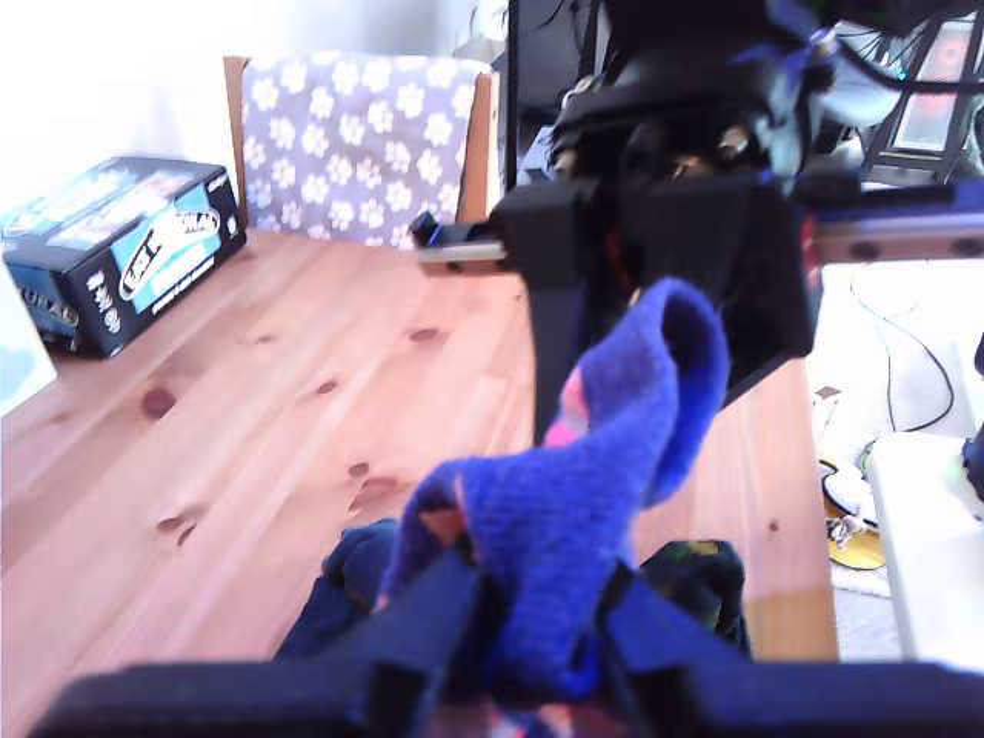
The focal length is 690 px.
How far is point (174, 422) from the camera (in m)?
0.559
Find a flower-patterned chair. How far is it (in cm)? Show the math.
Location: (362, 146)
Endpoints: (236, 150), (495, 150)
Size in pixels = 495 - 236 = 259 px
Real size ≈ 31.8 cm
Distance = focal length × real size / size in pixels = 690 × 31.8 / 259 = 84.7 cm
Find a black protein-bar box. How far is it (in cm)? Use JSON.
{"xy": [131, 248], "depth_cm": 62.9}
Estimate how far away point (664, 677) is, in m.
0.063
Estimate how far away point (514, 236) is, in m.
0.179
